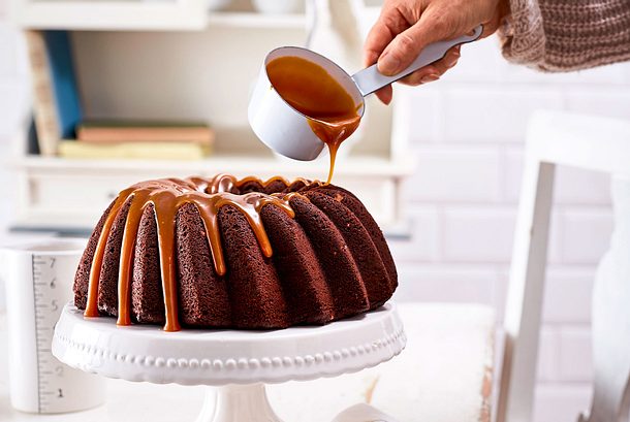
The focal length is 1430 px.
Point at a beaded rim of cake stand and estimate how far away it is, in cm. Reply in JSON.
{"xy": [241, 362], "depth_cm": 104.2}
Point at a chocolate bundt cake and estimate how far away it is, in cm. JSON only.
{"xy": [232, 255], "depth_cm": 110.6}
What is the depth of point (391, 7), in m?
1.352
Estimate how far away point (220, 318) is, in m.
1.090
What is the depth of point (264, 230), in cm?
111.9
